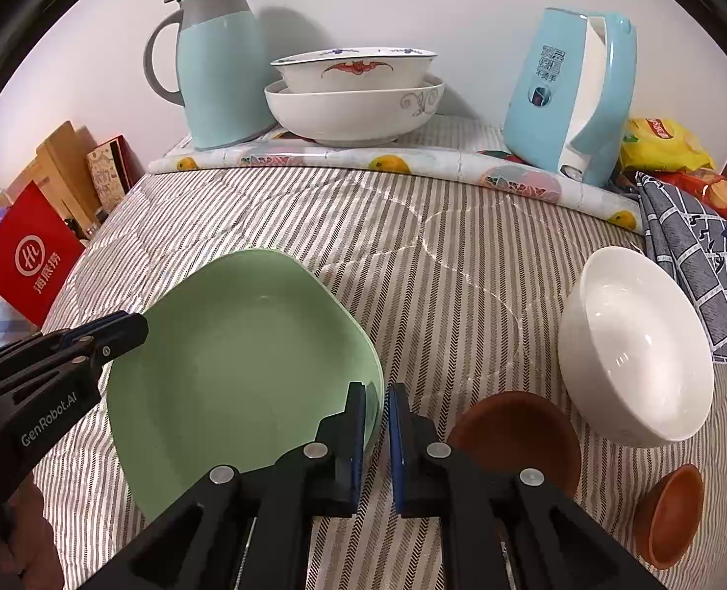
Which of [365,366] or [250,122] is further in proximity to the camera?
[250,122]

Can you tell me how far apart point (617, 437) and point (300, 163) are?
32.8 centimetres

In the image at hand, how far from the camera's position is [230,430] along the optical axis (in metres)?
0.141

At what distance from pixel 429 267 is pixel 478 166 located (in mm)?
117

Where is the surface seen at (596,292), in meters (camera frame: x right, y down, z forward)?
(0.141, -0.004, 0.144)

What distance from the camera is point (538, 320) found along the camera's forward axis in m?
0.176

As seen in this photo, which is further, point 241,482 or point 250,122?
point 250,122

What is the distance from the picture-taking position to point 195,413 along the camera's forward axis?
14.5 cm

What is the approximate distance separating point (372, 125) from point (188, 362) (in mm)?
241

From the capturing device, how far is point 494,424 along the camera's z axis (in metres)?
0.123

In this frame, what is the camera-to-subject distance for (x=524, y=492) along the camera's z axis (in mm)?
52

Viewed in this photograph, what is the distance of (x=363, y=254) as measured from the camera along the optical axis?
215mm

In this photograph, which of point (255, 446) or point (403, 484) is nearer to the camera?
point (403, 484)

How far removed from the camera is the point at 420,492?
0.060 meters

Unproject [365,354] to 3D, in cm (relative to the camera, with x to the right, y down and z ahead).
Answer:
(0.1, 2.4, 12.0)

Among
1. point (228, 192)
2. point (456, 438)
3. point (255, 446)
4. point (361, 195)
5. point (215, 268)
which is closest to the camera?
point (456, 438)

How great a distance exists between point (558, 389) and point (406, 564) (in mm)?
132

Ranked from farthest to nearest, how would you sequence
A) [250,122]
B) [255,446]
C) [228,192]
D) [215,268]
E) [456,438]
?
[250,122]
[228,192]
[215,268]
[255,446]
[456,438]

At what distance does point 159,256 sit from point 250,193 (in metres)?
0.107

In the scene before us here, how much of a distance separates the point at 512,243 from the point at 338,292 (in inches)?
5.54

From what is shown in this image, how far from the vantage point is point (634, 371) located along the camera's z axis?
5.73 inches

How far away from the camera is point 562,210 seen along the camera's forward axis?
241mm

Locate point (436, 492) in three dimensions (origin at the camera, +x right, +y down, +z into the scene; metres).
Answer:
(0.017, 0.048, 0.060)
